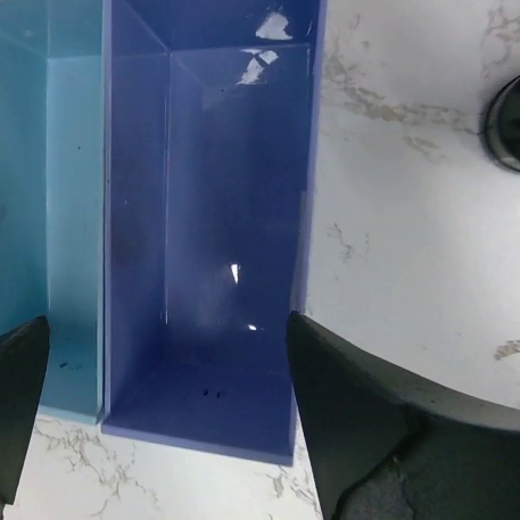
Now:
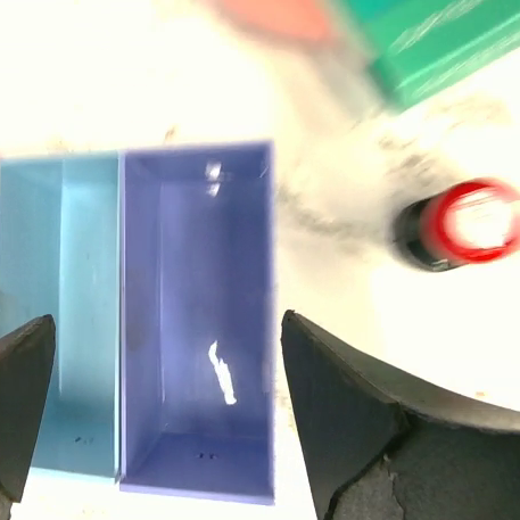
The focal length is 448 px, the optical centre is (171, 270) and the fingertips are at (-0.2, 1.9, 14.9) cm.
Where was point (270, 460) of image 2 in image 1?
[291, 407]
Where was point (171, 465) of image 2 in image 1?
[166, 406]
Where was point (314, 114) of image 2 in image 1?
out of view
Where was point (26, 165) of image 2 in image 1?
out of view
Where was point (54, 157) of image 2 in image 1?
[23, 1]
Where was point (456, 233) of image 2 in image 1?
out of view
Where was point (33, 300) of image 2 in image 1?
[7, 198]
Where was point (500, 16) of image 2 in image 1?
out of view
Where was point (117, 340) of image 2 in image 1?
[101, 256]
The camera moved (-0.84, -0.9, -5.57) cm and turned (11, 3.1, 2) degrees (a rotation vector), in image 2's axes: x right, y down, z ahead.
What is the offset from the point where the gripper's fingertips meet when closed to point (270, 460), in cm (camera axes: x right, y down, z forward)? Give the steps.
Match in image 1: (291, 407)
Lens distortion: small
Without the rotation = (291, 407) rotated by (-11, -3.1, -2) degrees = (280, 501)
Shift in y = 501 − 460 = 41 px
Pixels from centre = 501 − 270 = 231 px
Depth = (focal length × move down − pixels from centre × move ahead) / shift = (448 × (-0.9) − 231 × (-5.57)) / 41 = (-403.2 − (-1286.67)) / 41 = 883.47 / 41 = 21.5 cm
Right of the camera = (x − centre x) × depth / focal length = (270 − 171) × 21.5 / 448 = 4.8 cm
Down from the camera = (y − centre y) × depth / focal length = (460 − 270) × 21.5 / 448 = 9.1 cm
Offset = (right, down, depth) − fingertips = (4.8, 9.1, 21.5) − (-0.2, 1.9, 14.9) = (5.0, 7.2, 6.6) cm
Would closing now pinch that exact spot? no
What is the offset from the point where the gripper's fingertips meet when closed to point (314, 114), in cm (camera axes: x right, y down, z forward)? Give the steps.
Match in image 1: out of view, so can't triangulate
Depth by eye ≈ 27.1 cm
Right of the camera = (x − centre x) × depth / focal length = (314 − 171) × 27.1 / 448 = 8.7 cm
Down from the camera = (y − centre y) × depth / focal length = (114 − 270) × 27.1 / 448 = -9.4 cm
Offset = (right, down, depth) − fingertips = (8.7, -9.4, 27.1) − (-0.2, 1.9, 14.9) = (8.9, -11.3, 12.2) cm
Would closing now pinch that exact spot? no
